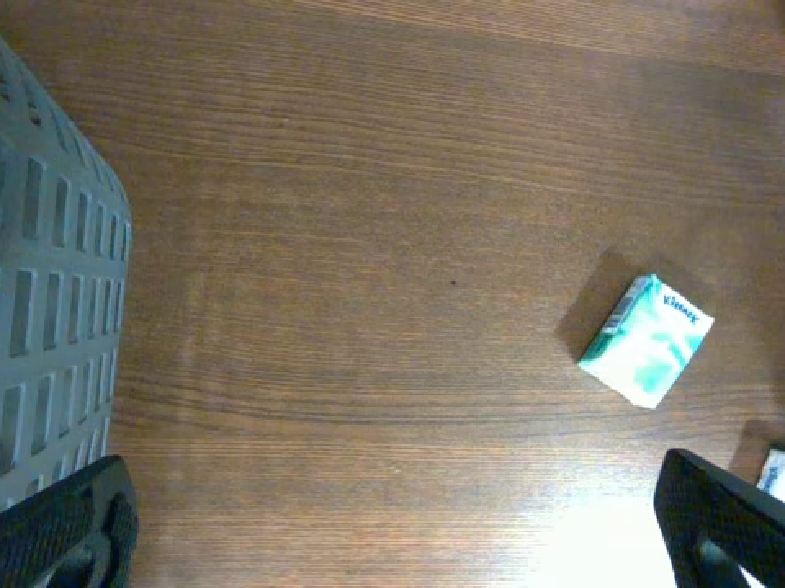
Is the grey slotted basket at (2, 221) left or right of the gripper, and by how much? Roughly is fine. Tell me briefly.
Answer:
Something like 112 mm to the left.
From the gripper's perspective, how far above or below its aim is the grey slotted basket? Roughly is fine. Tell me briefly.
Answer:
Looks like 26 mm up.
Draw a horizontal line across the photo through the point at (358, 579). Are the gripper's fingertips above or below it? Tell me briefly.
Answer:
The gripper's fingertips appear above the point at (358, 579) in the photo.
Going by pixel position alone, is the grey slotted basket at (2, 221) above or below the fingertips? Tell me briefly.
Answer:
The grey slotted basket at (2, 221) appears above the fingertips in the frame.
